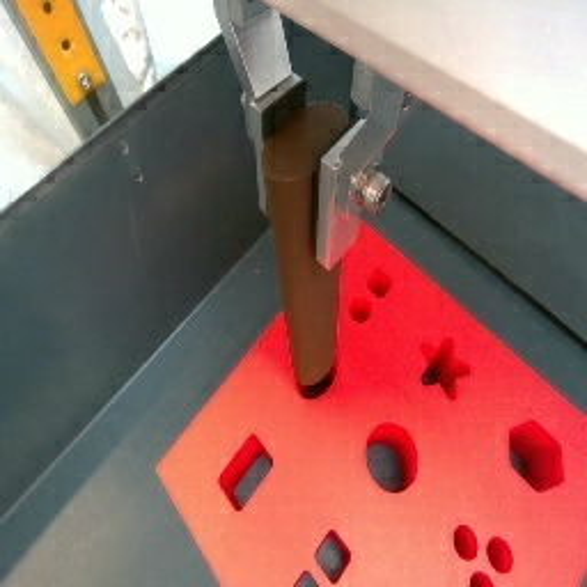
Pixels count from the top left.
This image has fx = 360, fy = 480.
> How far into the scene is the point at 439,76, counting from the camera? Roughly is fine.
7 centimetres from the camera.
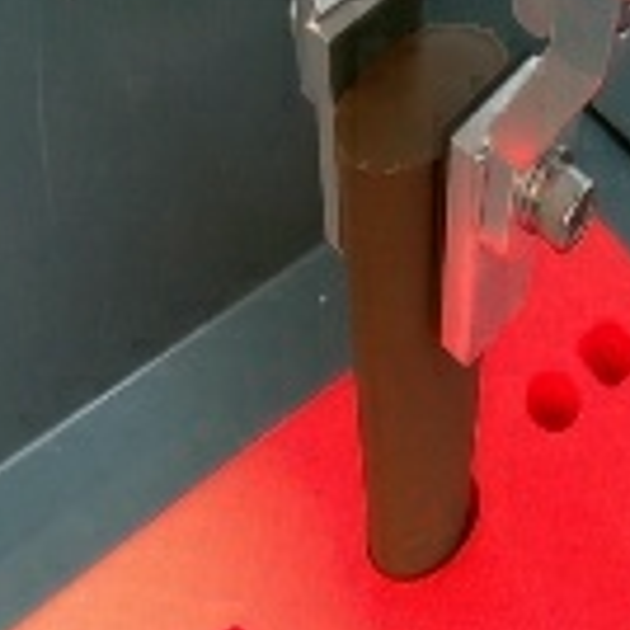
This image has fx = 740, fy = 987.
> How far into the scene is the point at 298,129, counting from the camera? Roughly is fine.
32 centimetres from the camera.
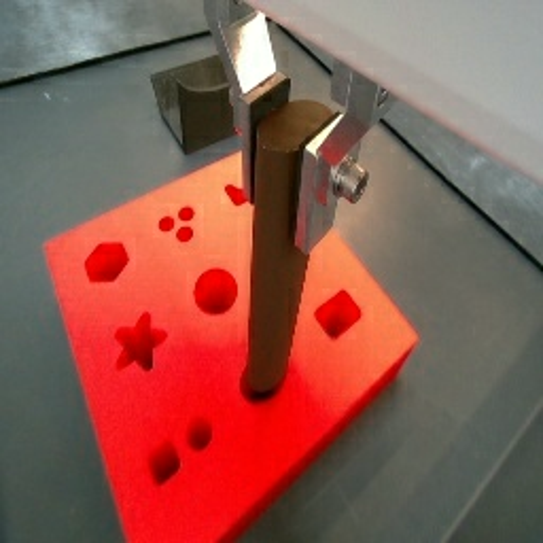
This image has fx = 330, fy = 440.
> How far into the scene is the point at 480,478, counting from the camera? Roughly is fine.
26 centimetres from the camera.
